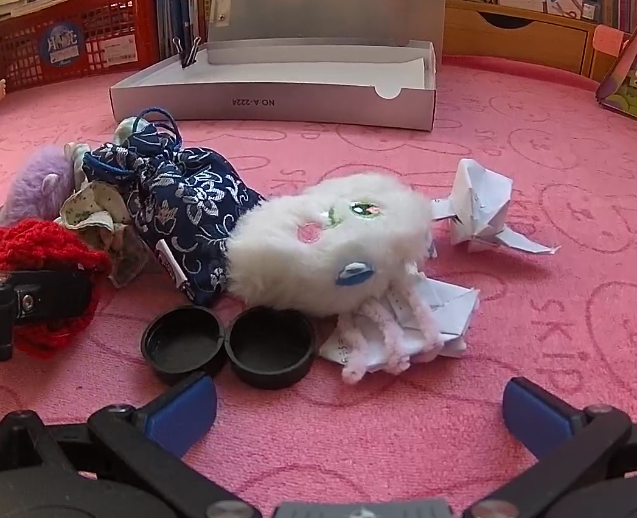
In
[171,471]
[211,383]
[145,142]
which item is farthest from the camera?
[145,142]

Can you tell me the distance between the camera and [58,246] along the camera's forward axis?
153 millimetres

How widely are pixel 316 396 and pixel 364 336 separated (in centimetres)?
2.9

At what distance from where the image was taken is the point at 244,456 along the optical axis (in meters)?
0.139

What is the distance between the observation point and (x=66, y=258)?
0.154m

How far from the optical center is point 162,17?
58.2 centimetres

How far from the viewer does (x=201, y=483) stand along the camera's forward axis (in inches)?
2.52

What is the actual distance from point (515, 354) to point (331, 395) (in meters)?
0.075

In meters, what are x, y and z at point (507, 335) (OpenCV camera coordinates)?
(0.078, 0.032, 0.175)

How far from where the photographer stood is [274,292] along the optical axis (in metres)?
0.169

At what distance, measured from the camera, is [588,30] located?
479 millimetres

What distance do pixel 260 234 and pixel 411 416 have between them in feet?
0.285

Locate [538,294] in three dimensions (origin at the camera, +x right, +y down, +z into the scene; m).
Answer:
(0.102, 0.016, 0.194)

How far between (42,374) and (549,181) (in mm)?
322

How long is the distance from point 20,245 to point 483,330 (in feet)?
0.607

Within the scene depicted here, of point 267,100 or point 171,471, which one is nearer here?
point 171,471

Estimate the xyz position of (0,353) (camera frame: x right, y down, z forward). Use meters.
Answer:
(-0.086, 0.024, 0.097)

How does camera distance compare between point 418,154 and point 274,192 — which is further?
point 418,154

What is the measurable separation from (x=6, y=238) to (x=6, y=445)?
0.105 m

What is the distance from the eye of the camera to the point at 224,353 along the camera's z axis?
0.168 m

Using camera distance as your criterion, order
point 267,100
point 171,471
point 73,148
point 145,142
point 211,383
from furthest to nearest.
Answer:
1. point 267,100
2. point 73,148
3. point 145,142
4. point 211,383
5. point 171,471

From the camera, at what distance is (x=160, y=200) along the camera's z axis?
0.611ft
